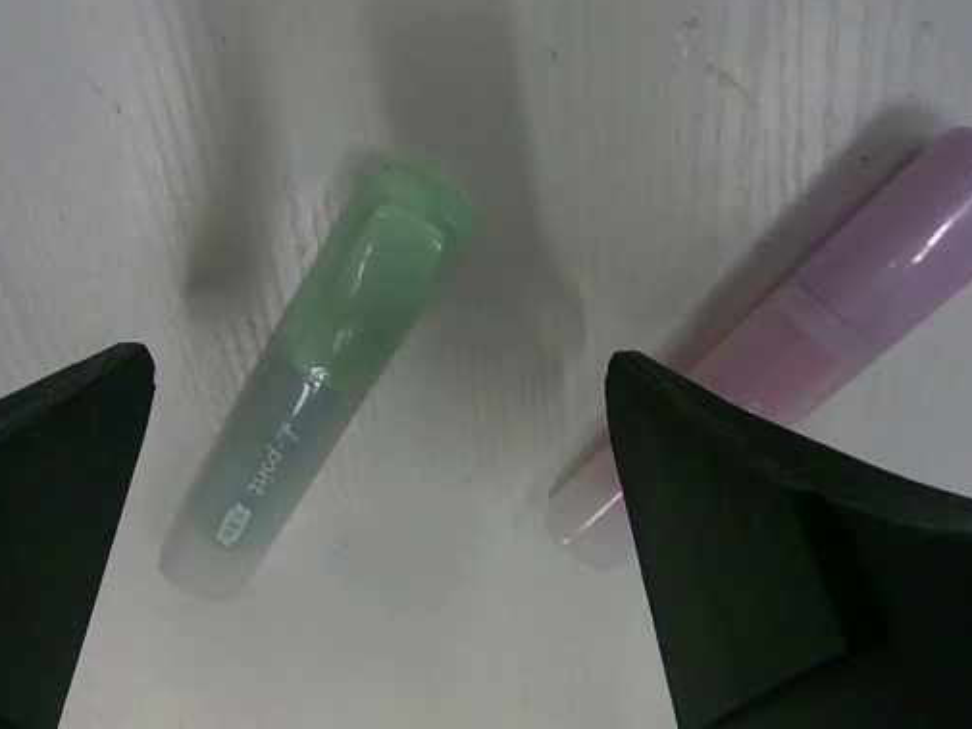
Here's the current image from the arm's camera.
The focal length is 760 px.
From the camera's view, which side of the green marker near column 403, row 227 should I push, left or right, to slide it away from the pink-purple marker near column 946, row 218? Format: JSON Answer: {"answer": "right"}
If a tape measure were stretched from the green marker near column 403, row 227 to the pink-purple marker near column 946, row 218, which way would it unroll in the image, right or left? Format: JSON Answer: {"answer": "right"}
